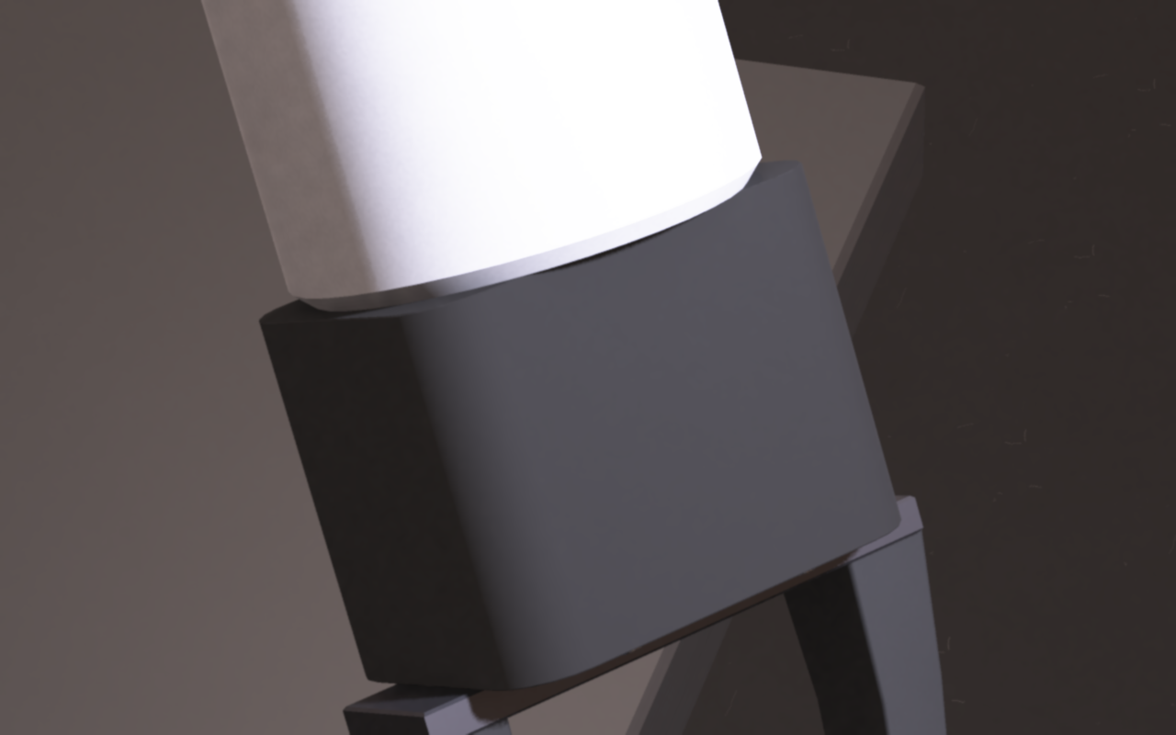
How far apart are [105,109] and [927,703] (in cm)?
48.3

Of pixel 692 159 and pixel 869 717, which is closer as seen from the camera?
pixel 692 159

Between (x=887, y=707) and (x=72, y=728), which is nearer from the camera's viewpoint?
(x=887, y=707)

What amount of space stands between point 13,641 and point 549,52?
1.188 feet

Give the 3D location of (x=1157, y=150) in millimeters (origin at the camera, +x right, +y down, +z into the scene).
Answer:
(343, -131, 2891)

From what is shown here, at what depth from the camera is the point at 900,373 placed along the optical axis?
270.1cm

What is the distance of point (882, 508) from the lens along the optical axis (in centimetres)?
73.1

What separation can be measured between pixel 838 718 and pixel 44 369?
14.86 inches

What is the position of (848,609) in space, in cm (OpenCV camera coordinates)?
(4.1, 3.8, 75.3)

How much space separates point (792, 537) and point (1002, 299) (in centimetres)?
205.1

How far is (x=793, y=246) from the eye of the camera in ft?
2.37

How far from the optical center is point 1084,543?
256.5 centimetres

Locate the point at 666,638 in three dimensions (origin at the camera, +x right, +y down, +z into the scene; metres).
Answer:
(0.012, 0.041, 0.727)

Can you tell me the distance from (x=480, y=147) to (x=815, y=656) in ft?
0.39

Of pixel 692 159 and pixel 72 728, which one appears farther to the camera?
pixel 72 728

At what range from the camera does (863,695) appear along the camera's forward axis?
75.7cm

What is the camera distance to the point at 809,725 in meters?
2.44

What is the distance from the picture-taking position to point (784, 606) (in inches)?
99.38

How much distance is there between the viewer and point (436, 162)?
69.0cm

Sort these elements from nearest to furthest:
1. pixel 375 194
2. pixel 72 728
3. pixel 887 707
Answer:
pixel 375 194, pixel 887 707, pixel 72 728

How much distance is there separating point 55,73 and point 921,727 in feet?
1.66

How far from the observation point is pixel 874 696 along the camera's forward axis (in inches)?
29.73

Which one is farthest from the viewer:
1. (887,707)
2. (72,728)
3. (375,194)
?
(72,728)
